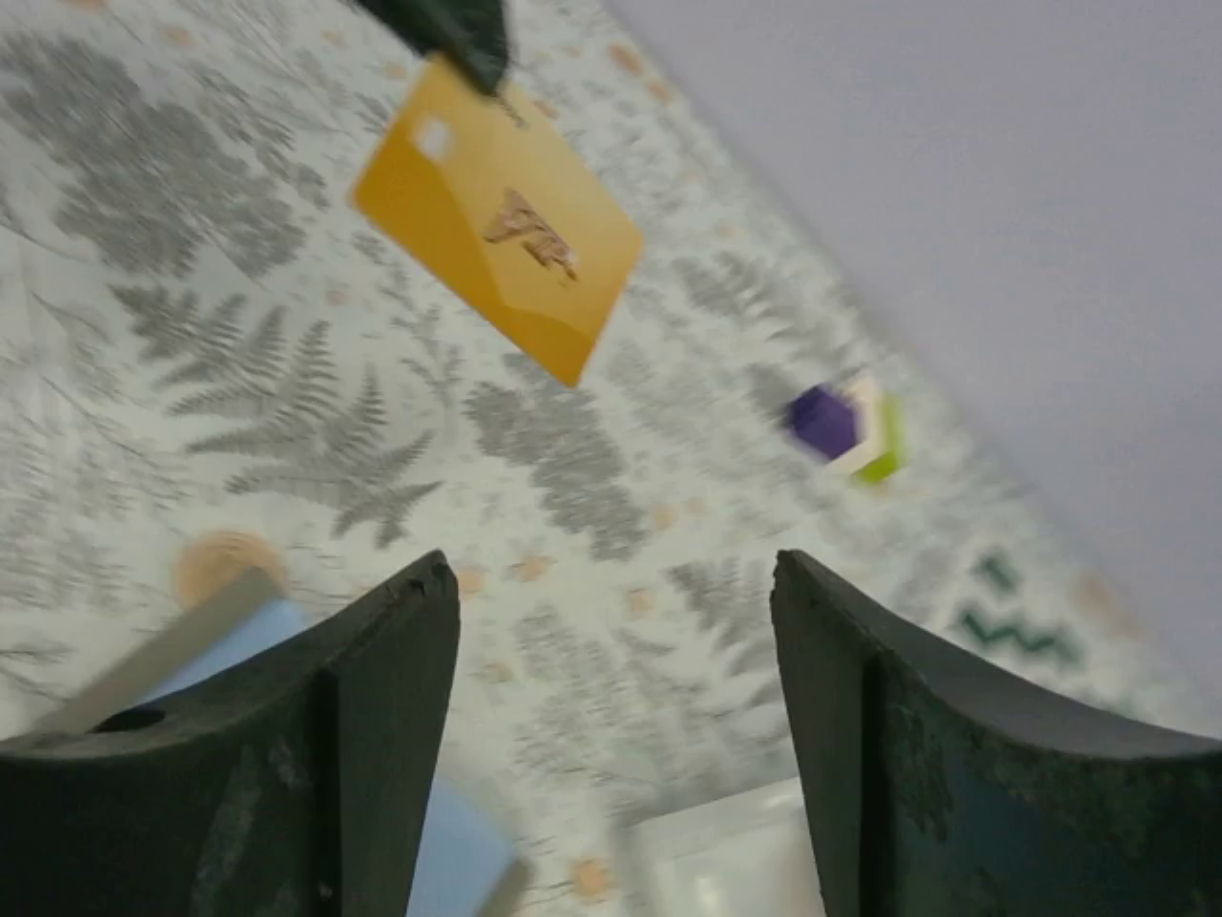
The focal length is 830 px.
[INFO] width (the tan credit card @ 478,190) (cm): 5
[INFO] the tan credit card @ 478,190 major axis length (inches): 3
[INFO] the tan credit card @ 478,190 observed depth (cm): 20
